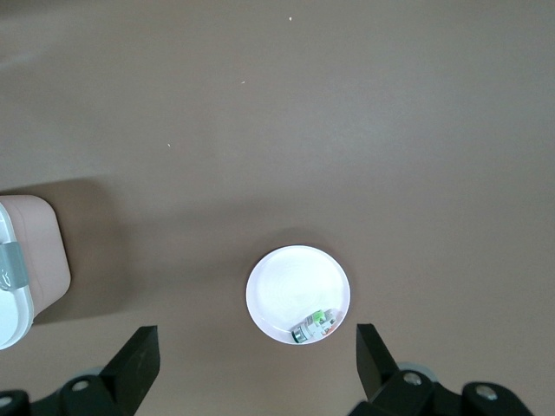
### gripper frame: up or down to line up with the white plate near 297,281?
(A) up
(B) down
(B) down

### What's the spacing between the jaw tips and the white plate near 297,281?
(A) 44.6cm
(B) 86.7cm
(A) 44.6cm

